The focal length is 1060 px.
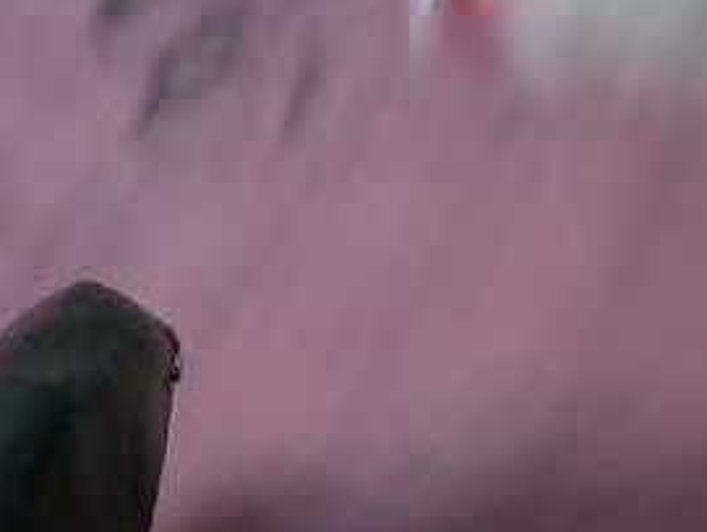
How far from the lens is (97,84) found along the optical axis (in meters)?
0.247

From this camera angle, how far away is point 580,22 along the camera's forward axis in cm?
29.9

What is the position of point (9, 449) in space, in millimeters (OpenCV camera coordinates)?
(-22, 12, 69)

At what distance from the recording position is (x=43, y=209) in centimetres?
21.2

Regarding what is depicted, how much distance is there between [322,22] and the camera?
0.821 ft

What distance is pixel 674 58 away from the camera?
0.942ft

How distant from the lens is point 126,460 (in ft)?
0.285

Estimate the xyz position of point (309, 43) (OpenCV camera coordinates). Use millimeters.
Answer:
(-10, -50, 246)

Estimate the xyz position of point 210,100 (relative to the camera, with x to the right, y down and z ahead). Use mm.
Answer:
(-31, -36, 238)

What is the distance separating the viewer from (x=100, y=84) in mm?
247

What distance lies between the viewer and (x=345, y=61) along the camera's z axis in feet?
0.788

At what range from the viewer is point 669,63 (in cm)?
28.5

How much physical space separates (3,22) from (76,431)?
21.6 cm

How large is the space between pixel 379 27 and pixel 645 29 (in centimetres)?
9.0
